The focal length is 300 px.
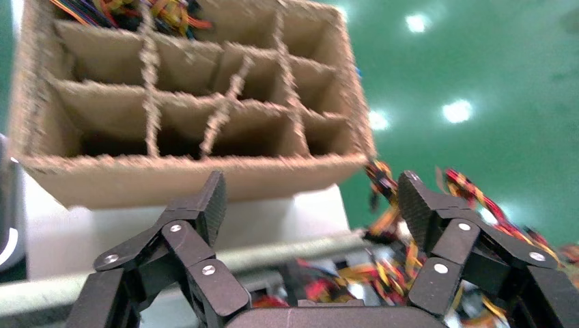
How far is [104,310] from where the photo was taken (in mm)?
75

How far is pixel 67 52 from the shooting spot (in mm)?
346

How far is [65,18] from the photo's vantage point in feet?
1.08

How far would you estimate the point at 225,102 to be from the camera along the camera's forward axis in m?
0.36

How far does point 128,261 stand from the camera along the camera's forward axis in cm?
9.1

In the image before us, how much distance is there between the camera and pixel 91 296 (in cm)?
7.8

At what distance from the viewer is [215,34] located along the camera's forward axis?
439mm

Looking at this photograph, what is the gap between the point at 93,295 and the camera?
0.08 meters

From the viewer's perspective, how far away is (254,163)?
0.34 metres
